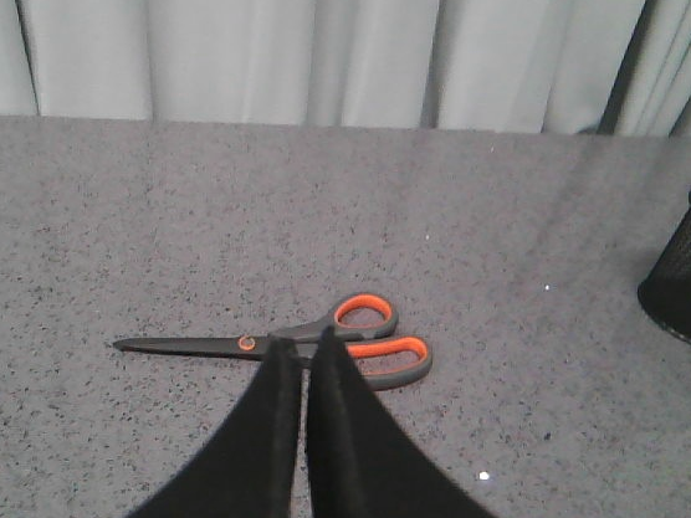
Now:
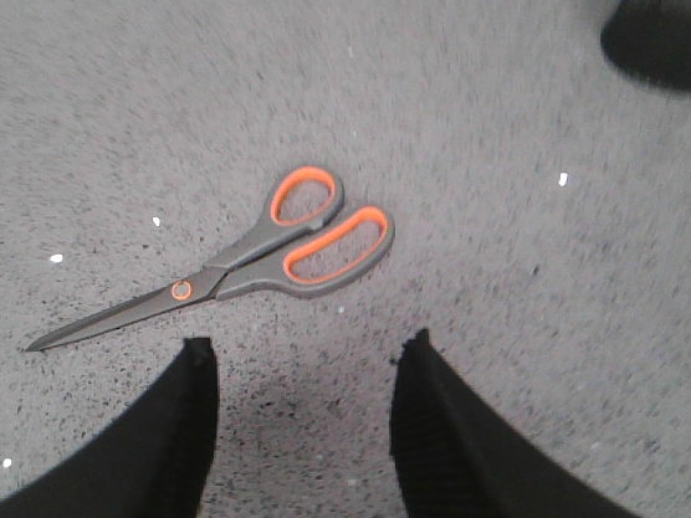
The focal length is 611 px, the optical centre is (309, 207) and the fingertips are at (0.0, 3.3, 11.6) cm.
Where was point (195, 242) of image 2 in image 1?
[266, 320]
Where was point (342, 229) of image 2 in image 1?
[388, 347]
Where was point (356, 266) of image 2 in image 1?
[391, 374]
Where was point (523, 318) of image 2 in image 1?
[528, 468]
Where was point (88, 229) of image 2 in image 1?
[189, 284]
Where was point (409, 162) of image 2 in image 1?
[456, 322]
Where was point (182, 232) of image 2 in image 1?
[258, 309]
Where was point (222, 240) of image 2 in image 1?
[288, 325]
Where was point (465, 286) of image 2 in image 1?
[482, 426]
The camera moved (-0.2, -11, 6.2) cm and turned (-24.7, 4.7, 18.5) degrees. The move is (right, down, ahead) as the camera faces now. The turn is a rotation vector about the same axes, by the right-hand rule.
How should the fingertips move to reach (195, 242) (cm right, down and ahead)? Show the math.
In image 1: (266, 320)
Lens distortion: small
Without the rotation = (266, 320) rotated by (24.7, -4.7, -18.5) degrees = (210, 73)
Shift in y = 73 - 242 = -169 px
Pixels from centre = 73 - 207 = -134 px
Depth = (focal length * move down - pixels from centre * move ahead) / shift = (611 * (-11) - (-134) * 6.2) / (-169) = (-6721 - (-830.8)) / (-169) = -5890.2 / (-169) = 34.9 cm
Right of the camera = (x - centre x) * depth / focal length = (195 - 309) * 34.9 / 611 = -6.5 cm
Down from the camera = (y - centre y) * depth / focal length = (242 - 207) * 34.9 / 611 = 2.0 cm
From the fingertips = (right, down, depth) - fingertips = (-6.5, 2.0, 34.9) - (0.0, 3.3, 11.6) = (-6.5, -1.3, 23.3) cm
Between the fingers? no
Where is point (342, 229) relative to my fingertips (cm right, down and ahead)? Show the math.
In image 1: (388, 347)
Lens distortion: small
Without the rotation = (388, 347) rotated by (24.7, -4.7, -18.5) degrees = (335, 60)
Shift in y = 60 - 229 = -169 px
Pixels from centre = 60 - 207 = -147 px
Depth = (focal length * move down - pixels from centre * move ahead) / shift = (611 * (-11) - (-147) * 6.2) / (-169) = (-6721 - (-911.4)) / (-169) = -5809.6 / (-169) = 34.4 cm
Right of the camera = (x - centre x) * depth / focal length = (342 - 309) * 34.4 / 611 = 1.9 cm
Down from the camera = (y - centre y) * depth / focal length = (229 - 207) * 34.4 / 611 = 1.2 cm
From the fingertips = (right, down, depth) - fingertips = (1.9, 1.2, 34.4) - (0.0, 3.3, 11.6) = (1.9, -2.1, 22.8) cm
Between the fingers? no
